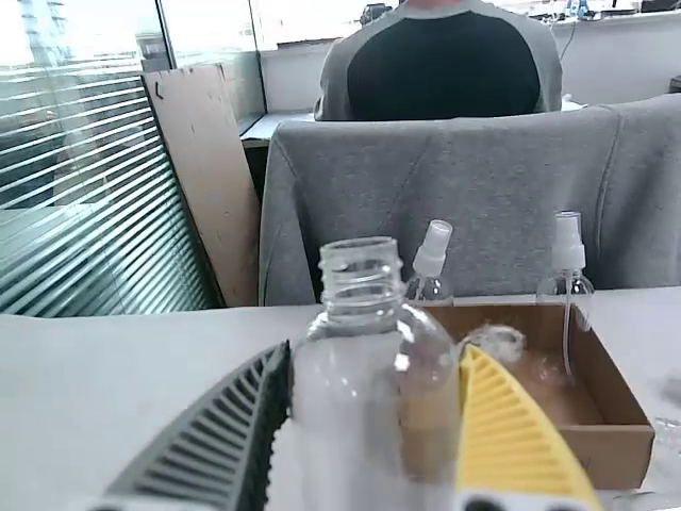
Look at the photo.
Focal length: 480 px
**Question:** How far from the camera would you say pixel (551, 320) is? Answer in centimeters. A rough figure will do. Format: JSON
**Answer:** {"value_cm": 42}

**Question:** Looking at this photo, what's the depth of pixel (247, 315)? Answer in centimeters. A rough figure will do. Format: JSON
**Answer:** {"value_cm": 58}

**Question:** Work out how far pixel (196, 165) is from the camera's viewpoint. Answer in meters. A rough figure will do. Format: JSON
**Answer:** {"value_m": 1.23}

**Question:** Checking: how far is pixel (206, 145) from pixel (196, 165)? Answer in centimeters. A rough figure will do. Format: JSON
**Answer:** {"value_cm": 7}

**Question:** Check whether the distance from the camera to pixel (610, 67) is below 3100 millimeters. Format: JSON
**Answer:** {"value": true}

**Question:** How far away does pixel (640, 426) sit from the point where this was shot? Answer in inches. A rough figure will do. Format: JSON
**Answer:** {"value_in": 12}

